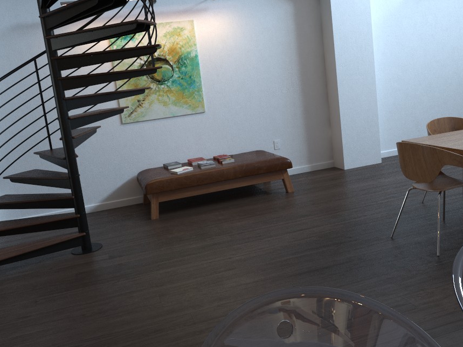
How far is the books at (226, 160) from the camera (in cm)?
595.5
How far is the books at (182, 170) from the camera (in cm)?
569.9
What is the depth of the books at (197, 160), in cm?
614.0
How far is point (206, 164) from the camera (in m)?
5.810
